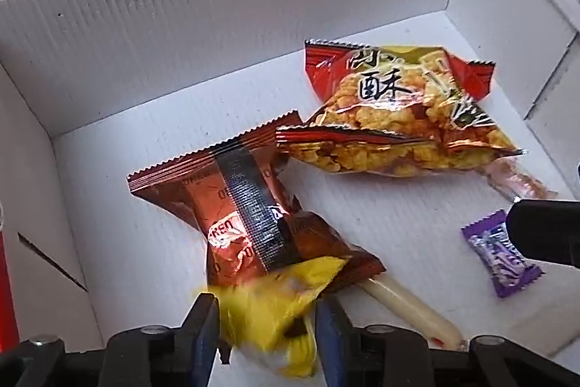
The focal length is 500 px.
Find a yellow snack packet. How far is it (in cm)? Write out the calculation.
Pixel: (263, 309)
Endpoints: (274, 271), (302, 376)
Size in pixels = sqrt((302 - 274)^2 + (376 - 271)^2) = 109 px
Actual size: about 4.4 cm
Distance from the camera = focal length * actual size / size in pixels = 500 * 4.4 / 109 = 20.2 cm
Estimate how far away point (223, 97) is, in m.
0.290
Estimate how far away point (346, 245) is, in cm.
21.9
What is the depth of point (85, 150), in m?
0.276
